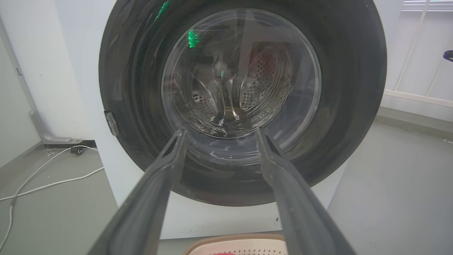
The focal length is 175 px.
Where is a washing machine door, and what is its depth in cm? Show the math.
Position in the image: (134, 106)
Opposite edges: (102, 103), (380, 103)
Span in the image = 380 - 102 = 278 px
Real span ≈ 49.1 cm
Distance = focal length × real span / span in the image = 175 × 49.1 / 278 = 30.9 cm
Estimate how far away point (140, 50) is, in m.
0.277
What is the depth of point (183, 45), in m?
0.311
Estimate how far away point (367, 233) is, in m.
0.590
